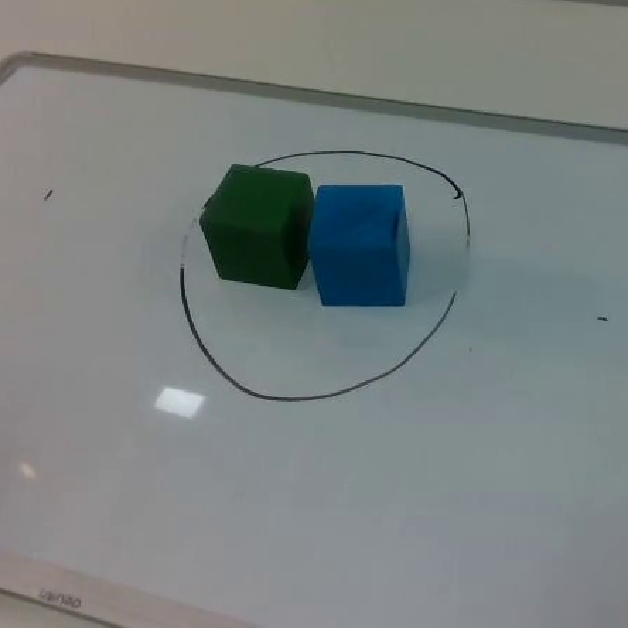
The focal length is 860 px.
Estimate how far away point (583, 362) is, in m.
0.46
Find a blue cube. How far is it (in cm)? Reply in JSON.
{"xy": [359, 252], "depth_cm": 45.9}
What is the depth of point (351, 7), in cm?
72.4
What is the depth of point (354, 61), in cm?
67.2
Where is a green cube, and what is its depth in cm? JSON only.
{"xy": [255, 218], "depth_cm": 48.0}
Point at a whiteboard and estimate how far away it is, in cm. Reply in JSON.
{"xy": [507, 483], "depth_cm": 41.8}
